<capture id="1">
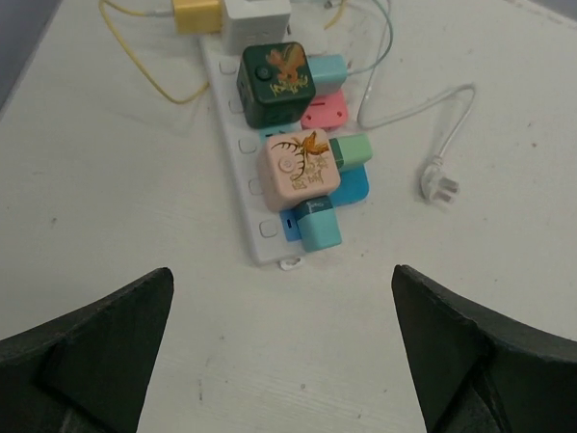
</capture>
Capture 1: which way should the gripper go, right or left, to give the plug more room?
Left.
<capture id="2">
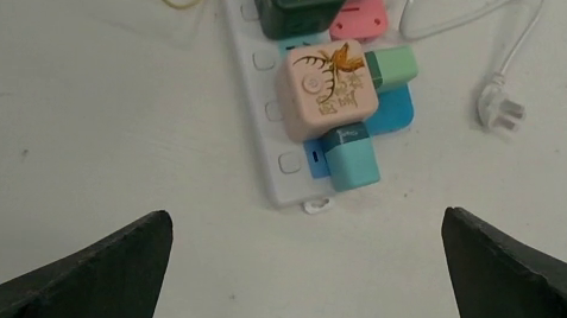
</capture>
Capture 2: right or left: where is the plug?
Right.
